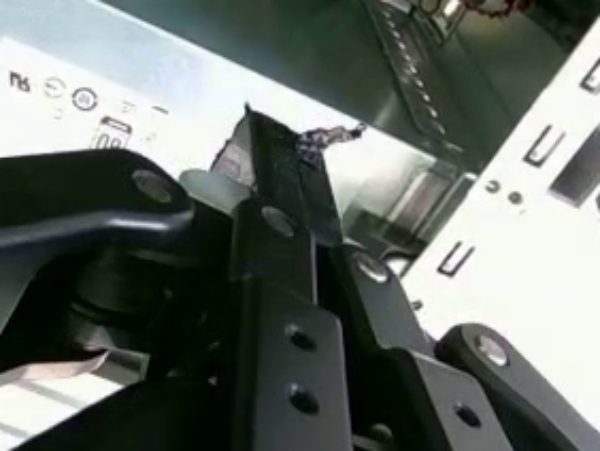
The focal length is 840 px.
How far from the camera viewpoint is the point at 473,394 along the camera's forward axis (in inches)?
3.99

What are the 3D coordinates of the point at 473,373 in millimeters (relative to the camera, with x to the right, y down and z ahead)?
(23, 20, 116)

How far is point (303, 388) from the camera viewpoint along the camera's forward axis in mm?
86

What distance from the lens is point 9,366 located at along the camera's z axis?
0.325ft

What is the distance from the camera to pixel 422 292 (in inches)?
9.21

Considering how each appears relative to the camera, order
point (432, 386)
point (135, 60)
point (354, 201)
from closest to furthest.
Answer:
point (432, 386), point (135, 60), point (354, 201)

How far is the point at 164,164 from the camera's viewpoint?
0.225m

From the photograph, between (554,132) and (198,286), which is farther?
(554,132)

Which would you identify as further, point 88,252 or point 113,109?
point 113,109

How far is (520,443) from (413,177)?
0.424ft

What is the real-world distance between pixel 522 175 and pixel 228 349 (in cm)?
14.2

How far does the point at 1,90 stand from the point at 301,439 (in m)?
0.162

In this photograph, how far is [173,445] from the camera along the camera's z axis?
0.263 feet

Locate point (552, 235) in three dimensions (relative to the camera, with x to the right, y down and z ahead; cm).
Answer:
(12.4, 0.5, 43.5)

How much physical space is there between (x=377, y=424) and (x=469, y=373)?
0.020 metres

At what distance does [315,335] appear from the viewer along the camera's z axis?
9.6cm

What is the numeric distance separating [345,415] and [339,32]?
21.6cm

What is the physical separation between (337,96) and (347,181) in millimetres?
23

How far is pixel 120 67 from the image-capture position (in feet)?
0.687

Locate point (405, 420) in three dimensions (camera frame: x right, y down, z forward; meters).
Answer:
(0.011, 0.022, 0.095)

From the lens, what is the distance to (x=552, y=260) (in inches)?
17.53

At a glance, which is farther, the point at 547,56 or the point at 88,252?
the point at 547,56

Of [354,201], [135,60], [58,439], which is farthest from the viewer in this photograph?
[354,201]
